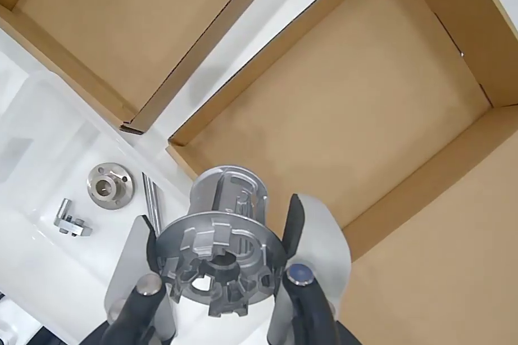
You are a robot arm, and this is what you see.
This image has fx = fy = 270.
If a portrait-mode effect kept the foreground crisp and blurred the background, which of the ribbed cylindrical housing or the round flange would end up blurrier?
A) the round flange B) the ribbed cylindrical housing
-> A
If the picture were mirrored top-to-bottom, would the round flange then sit nearer the bottom edge than the ribbed cylindrical housing?
A) no B) yes
-> B
If someone meant to list the ribbed cylindrical housing and the round flange from right to left but mistakenly went left to right, which would they name first, the ribbed cylindrical housing or the round flange?
A) the ribbed cylindrical housing B) the round flange
-> B
For an observer opposite the camera and looking at it, does the round flange appear to the left of the ribbed cylindrical housing?
A) no B) yes
-> A
If an ultrasonic sensor beside the lens pinged both, which echo would return first: the ribbed cylindrical housing or the round flange?
A) the round flange B) the ribbed cylindrical housing
-> B
